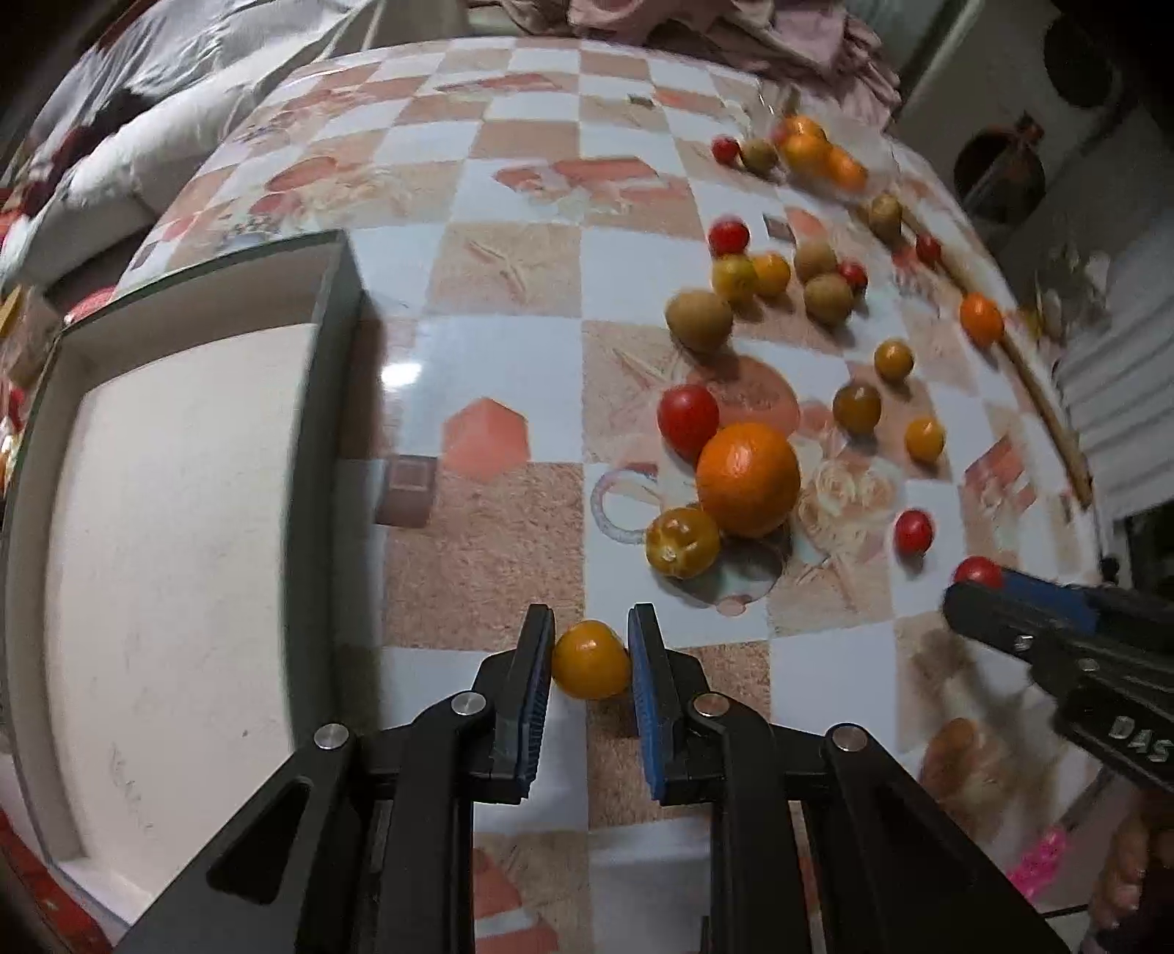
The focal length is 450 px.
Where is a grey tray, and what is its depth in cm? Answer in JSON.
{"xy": [332, 383], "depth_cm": 13.8}
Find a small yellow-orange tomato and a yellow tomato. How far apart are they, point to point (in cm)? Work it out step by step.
Small yellow-orange tomato: at (590, 657), depth ≈ 11.4 cm
Yellow tomato: at (684, 540), depth ≈ 13.5 cm
Difference in the image plane ≈ 4.1 cm
Depth difference = 13.5 − 11.4 = 2.1 cm
Total distance = √(difference in the image plane² + depth difference²) = √(4.1² + 2.1²) = 4.6 cm
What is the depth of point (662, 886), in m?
0.115
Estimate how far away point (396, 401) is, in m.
0.154
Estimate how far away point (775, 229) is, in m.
0.219
